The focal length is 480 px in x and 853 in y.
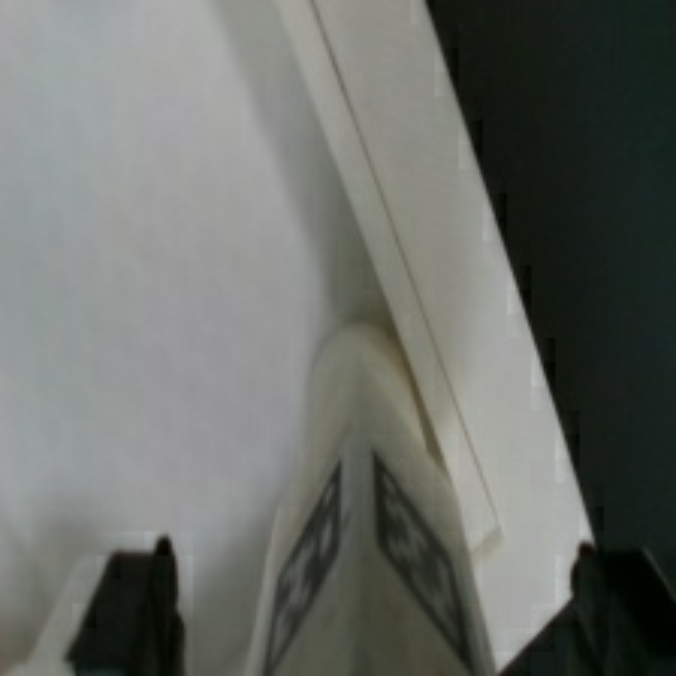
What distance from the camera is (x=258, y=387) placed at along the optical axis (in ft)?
0.48

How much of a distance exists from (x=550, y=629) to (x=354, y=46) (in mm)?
129

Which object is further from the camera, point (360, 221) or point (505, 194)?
point (505, 194)

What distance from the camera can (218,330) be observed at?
0.469 feet

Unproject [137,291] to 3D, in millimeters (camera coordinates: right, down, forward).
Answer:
(-60, -7, 140)

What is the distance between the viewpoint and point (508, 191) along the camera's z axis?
139 millimetres

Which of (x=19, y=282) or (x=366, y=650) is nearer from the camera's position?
(x=366, y=650)

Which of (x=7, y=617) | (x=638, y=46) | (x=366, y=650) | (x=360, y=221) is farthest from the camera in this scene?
(x=7, y=617)

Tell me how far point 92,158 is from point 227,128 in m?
0.04

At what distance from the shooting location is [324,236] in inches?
5.48

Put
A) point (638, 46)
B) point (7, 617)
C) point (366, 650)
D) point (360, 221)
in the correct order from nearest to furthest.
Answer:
point (366, 650), point (360, 221), point (638, 46), point (7, 617)

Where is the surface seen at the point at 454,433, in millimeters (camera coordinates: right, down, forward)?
(29, 15, 122)

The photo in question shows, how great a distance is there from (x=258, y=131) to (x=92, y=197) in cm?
4.8

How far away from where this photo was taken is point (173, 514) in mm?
152

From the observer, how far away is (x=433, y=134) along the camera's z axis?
0.11 meters

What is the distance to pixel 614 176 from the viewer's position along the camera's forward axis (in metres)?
0.14

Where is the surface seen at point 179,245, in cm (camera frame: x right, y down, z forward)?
(-4.7, -1.4, 13.9)

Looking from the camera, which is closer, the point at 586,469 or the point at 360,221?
the point at 360,221

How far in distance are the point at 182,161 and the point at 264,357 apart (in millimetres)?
39

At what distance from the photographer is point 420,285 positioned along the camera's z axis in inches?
4.57

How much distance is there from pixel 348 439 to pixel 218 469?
0.07 metres

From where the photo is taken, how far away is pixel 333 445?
97 millimetres
